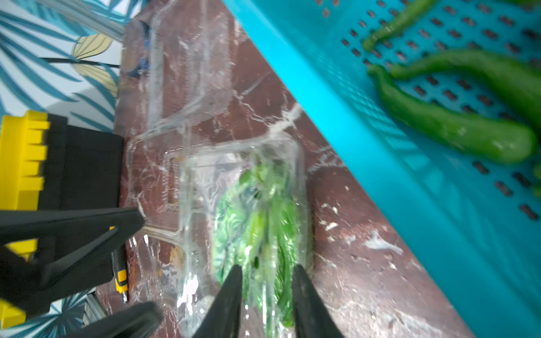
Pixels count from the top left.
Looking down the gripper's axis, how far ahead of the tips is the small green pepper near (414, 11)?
4.6 in
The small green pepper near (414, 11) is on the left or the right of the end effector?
Right
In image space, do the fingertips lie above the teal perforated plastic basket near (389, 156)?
No
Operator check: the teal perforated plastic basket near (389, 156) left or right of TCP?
Right
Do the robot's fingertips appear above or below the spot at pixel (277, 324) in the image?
Above
